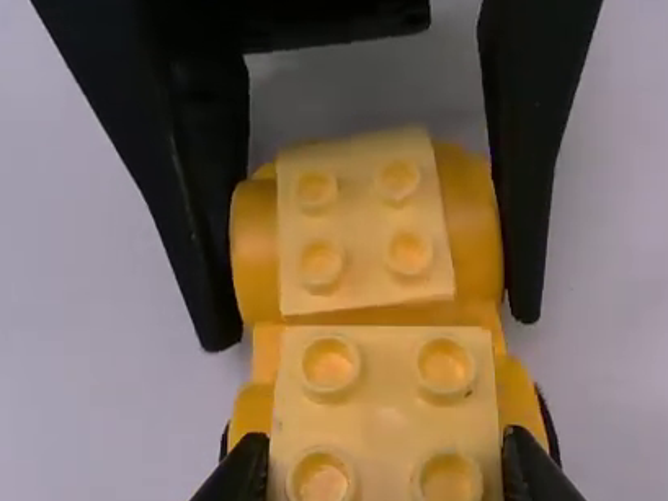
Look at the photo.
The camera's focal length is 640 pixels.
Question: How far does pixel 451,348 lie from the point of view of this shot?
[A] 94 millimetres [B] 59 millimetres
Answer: [A]

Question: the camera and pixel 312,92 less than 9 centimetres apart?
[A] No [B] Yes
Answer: [A]

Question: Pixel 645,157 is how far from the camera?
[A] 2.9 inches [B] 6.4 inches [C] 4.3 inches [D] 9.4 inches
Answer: [B]

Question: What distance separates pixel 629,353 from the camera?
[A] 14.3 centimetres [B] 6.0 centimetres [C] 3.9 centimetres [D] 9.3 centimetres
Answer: [A]

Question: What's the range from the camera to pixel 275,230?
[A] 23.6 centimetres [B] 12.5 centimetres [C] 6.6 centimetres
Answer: [B]

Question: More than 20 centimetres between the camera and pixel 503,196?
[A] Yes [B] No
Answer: [B]

